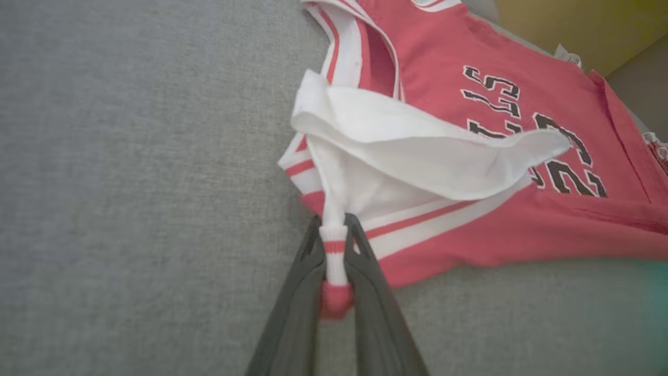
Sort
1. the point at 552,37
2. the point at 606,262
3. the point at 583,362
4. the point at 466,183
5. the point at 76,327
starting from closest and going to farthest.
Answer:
1. the point at 76,327
2. the point at 466,183
3. the point at 583,362
4. the point at 606,262
5. the point at 552,37

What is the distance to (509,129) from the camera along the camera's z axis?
19.4 centimetres

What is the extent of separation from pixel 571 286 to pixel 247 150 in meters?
0.226

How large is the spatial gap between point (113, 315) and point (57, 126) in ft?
0.261

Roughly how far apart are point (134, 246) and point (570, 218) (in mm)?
235

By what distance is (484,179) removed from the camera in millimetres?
114

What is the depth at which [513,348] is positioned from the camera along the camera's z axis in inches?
5.46

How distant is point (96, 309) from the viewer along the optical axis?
0.083m

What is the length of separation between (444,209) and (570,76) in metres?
0.371

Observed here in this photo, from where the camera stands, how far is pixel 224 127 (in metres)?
0.121

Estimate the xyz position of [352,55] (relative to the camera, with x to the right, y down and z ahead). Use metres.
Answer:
(0.011, -0.087, 0.152)

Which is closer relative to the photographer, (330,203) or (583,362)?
(330,203)

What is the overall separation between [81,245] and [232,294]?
5.6cm

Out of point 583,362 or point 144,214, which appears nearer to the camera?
point 144,214

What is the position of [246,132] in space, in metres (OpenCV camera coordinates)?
(-0.043, -0.033, 0.124)

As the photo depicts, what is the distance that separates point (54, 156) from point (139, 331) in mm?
75

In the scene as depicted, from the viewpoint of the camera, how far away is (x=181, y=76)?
4.90 inches

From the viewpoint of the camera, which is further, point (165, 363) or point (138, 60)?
point (138, 60)

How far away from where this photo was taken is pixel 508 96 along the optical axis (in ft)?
0.730

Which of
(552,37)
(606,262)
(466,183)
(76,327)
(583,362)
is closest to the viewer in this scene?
(76,327)

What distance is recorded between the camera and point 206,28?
142 millimetres

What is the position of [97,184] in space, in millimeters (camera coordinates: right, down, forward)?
(-91, -6, 95)

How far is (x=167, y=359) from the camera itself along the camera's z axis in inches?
3.39
